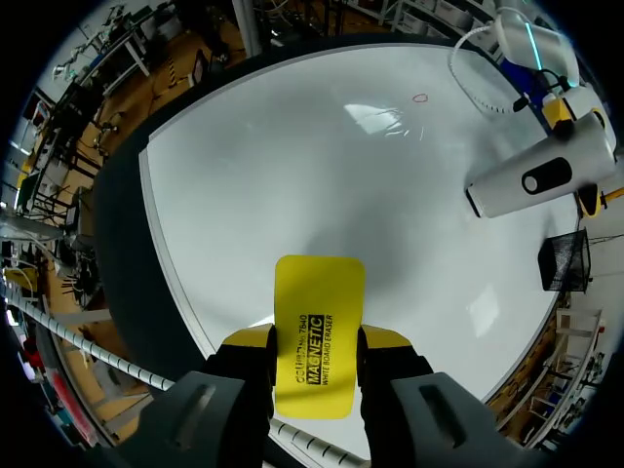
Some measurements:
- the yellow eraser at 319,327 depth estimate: 95 millimetres
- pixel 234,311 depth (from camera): 170 millimetres
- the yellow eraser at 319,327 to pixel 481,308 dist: 205 millimetres
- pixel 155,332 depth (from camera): 163 millimetres
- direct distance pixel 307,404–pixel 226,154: 231 millimetres
